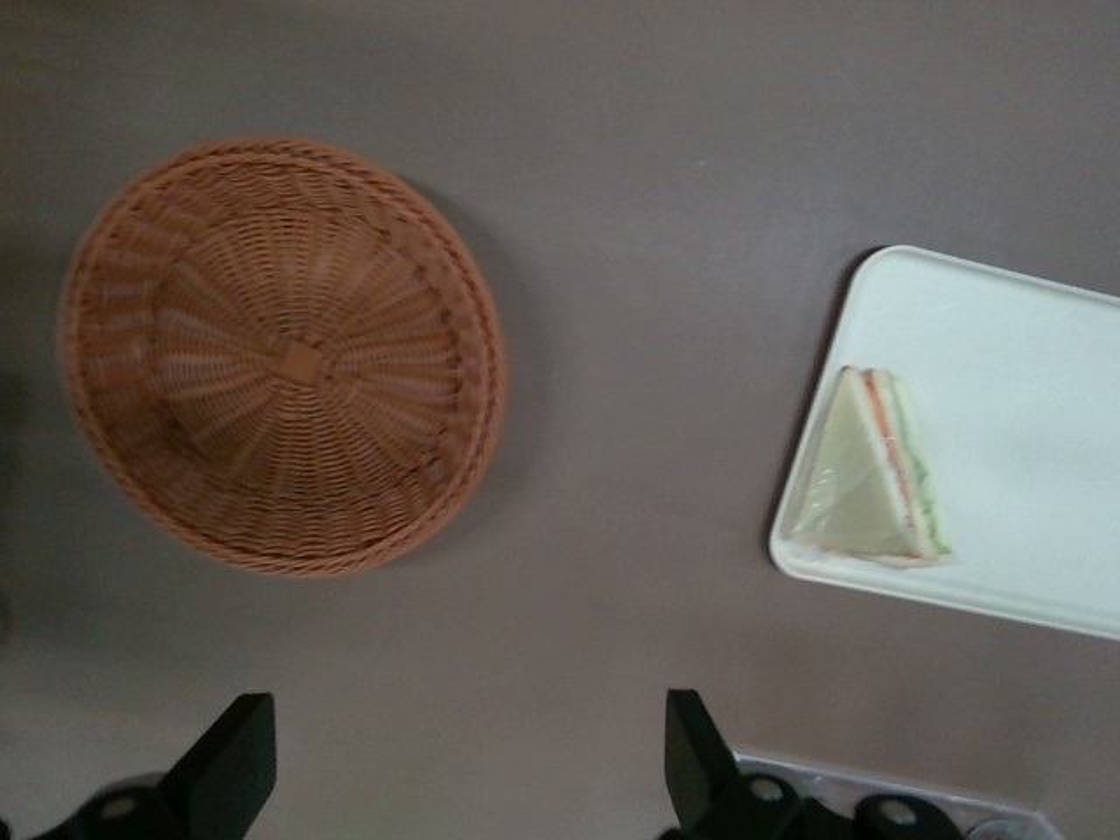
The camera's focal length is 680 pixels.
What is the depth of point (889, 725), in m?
0.594
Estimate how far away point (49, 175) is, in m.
0.463
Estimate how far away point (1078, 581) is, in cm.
56.4
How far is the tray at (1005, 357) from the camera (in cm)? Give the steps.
Actual size ≈ 27.0 cm
Edges: (941, 605), (1006, 272)
Size in pixels = √((1006 − 941)² + (605 − 272)²) = 339 px
Distance from the camera = focal length × actual size / size in pixels = 680 × 27.0 / 339 = 54.2 cm
